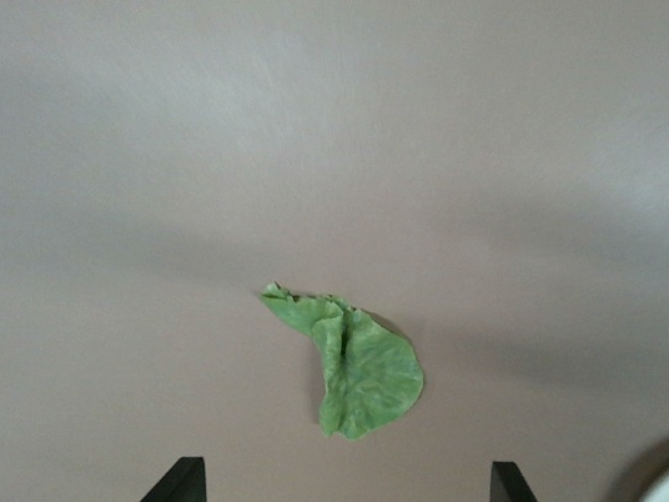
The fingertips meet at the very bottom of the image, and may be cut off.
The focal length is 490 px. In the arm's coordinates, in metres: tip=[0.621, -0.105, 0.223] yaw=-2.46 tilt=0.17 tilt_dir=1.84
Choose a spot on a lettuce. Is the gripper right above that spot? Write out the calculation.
Lettuce: pixel (361, 366)
Spot straight below the gripper: (385, 312)
Gap right in the image ≈ -0.020 m
Gap up in the image ≈ -0.043 m
Image right, in the arm's axes = (cos(yaw), sin(yaw)) = (cos(-2.46), sin(-2.46)) = (-0.777, -0.630)
Image up, in the arm's axes = (-sin(yaw), cos(yaw)) = (0.630, -0.777)
Move = gap right * image right + gap up * image up = -0.020 * (-0.777, -0.630) + (-0.043) * (0.630, -0.777) = (-0.012, 0.046) m
Target = tip + move = (0.621, -0.105) + (-0.012, 0.046) = (0.609, -0.059) m
Distance to move = sqrt((-0.012)^2 + 0.046^2) = 0.048 m
Lined up (within 0.02 m)? 0.048 >= 0.02, so no
